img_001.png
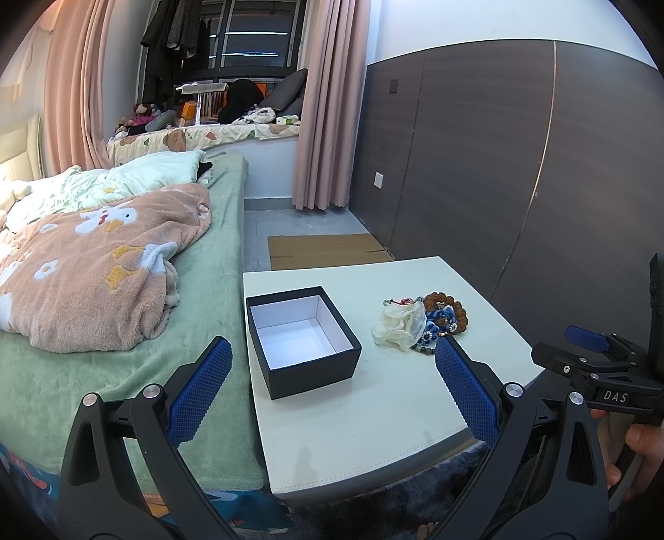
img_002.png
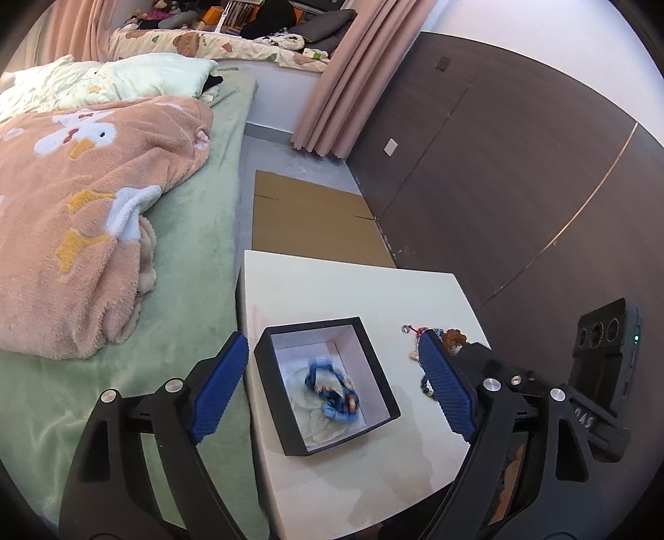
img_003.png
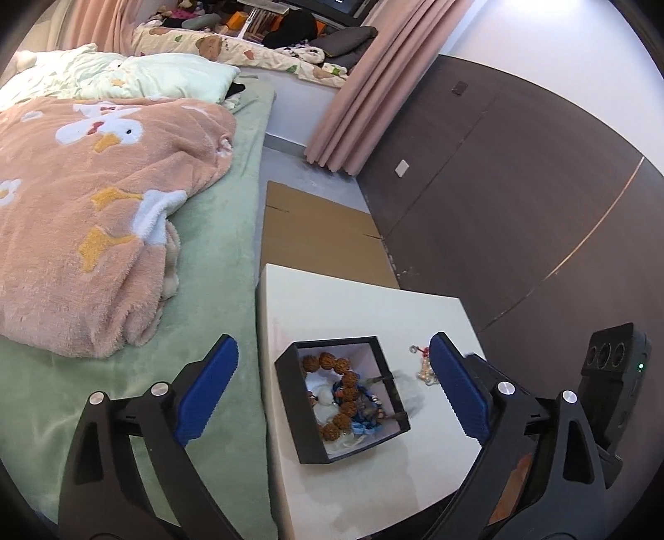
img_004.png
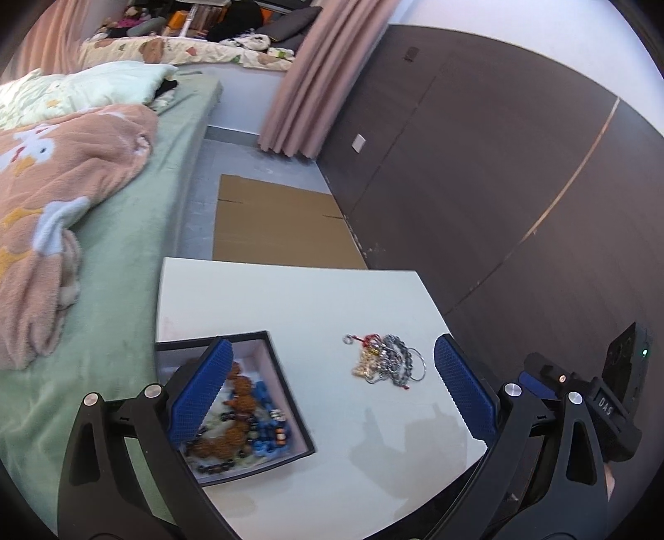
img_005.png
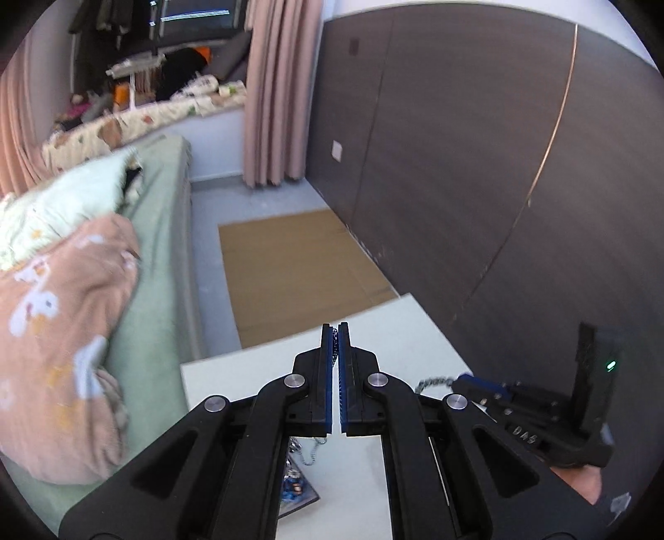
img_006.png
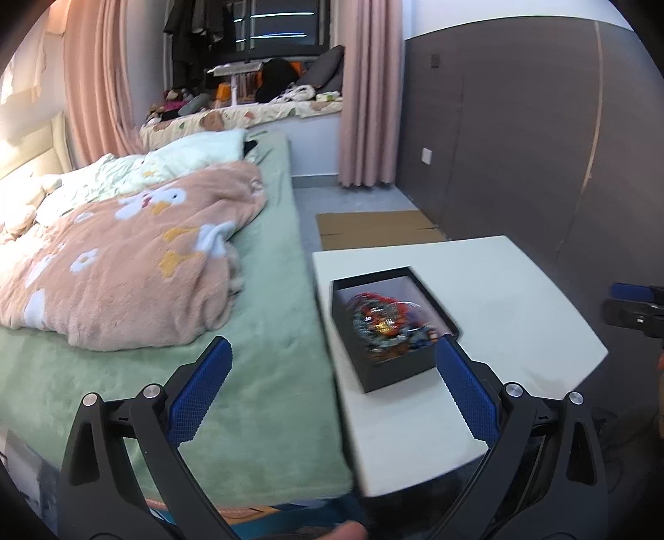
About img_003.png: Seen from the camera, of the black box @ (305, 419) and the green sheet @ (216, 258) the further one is the green sheet.
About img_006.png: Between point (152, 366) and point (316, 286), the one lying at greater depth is point (316, 286).
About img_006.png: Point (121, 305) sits 9.1 inches from the camera.
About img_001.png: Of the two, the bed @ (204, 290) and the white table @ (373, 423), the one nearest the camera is the white table.
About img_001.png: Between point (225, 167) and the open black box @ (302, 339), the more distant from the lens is point (225, 167).
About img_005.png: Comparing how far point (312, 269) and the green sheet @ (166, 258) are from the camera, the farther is point (312, 269).
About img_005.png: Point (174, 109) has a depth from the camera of 42.9 inches.
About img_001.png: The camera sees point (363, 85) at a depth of 60.8 inches.
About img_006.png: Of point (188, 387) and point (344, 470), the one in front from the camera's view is point (188, 387).
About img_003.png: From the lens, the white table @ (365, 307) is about 15.3 inches away.
